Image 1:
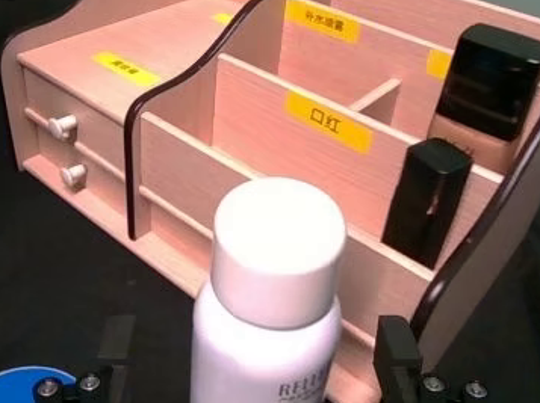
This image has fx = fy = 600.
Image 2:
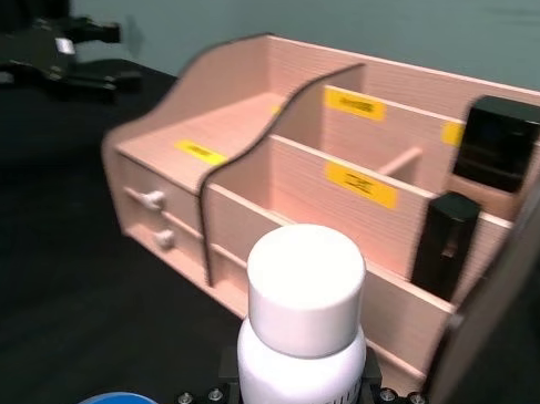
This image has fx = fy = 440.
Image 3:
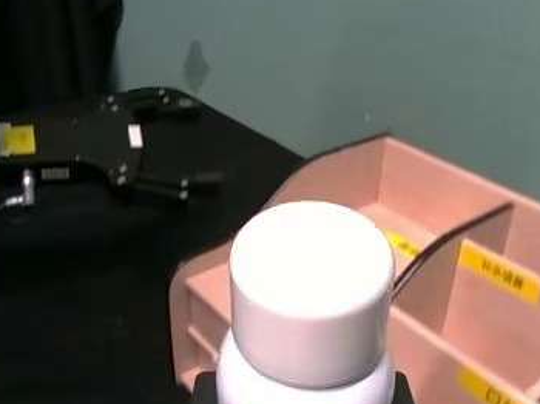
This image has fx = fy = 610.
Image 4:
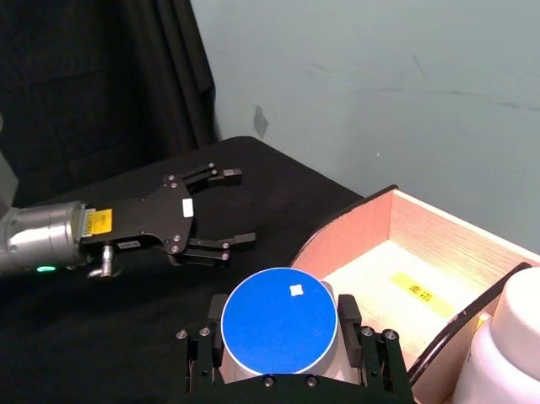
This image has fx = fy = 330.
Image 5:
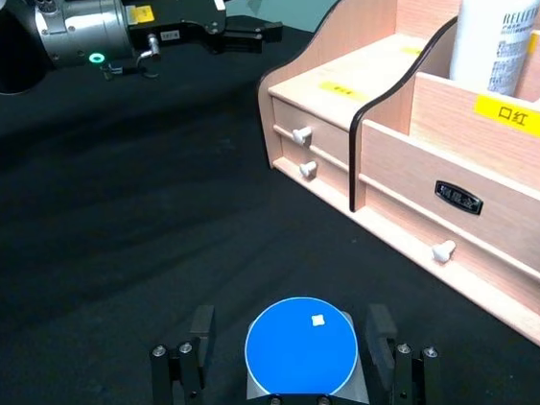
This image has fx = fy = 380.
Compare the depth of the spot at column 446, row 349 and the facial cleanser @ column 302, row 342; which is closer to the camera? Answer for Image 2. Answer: Depth-wise, of the spot at column 446, row 349 and the facial cleanser @ column 302, row 342, the nearer is the facial cleanser @ column 302, row 342.
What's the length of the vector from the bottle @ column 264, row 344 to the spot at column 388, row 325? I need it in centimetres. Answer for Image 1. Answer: The segment joining the bottle @ column 264, row 344 and the spot at column 388, row 325 has a length of 3.3 cm.
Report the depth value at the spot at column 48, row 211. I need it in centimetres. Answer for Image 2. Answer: From where the picture was taken, the spot at column 48, row 211 is about 41.4 cm away.
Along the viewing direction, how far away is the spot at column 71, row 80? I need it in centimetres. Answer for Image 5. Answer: In camera coordinates, the spot at column 71, row 80 has a depth of 65.7 cm.
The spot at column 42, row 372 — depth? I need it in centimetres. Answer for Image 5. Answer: The distance from the camera to the spot at column 42, row 372 is 24.9 cm.
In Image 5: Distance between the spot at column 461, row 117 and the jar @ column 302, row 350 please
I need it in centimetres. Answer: A string stretched from the spot at column 461, row 117 to the jar @ column 302, row 350 would measure 19.0 cm.
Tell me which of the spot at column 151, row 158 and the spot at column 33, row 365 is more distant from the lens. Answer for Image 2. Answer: Seen from the camera, of the spot at column 151, row 158 and the spot at column 33, row 365 the further one is the spot at column 151, row 158.
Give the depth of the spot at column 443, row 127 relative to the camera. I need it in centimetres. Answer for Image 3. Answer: The spot at column 443, row 127 has a depth from the camera of 56.1 cm.
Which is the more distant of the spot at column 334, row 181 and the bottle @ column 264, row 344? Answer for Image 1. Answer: Between the spot at column 334, row 181 and the bottle @ column 264, row 344, the one lying at greater depth is the spot at column 334, row 181.
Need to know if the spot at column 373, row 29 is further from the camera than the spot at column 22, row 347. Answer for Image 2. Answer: Yes.
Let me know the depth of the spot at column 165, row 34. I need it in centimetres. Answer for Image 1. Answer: The photo places the spot at column 165, row 34 at a depth of 38.5 cm.
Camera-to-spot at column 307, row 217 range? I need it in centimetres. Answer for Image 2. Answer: From where the picture was taken, the spot at column 307, row 217 is about 30.5 cm away.
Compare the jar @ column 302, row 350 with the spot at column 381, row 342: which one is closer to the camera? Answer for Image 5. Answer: Weighing the jar @ column 302, row 350 against the spot at column 381, row 342 for camera distance, the nearer is the spot at column 381, row 342.
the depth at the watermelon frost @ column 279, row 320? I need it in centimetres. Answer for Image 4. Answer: In camera coordinates, the watermelon frost @ column 279, row 320 has a depth of 13.3 cm.
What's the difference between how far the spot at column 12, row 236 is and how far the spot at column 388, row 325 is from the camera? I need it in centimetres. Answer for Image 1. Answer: Taking the spot at column 388, row 325 as the reference, the spot at column 12, row 236 is farther away by 17.9 cm.
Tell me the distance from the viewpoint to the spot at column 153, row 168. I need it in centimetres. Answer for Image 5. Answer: The spot at column 153, row 168 has a depth from the camera of 41.5 cm.
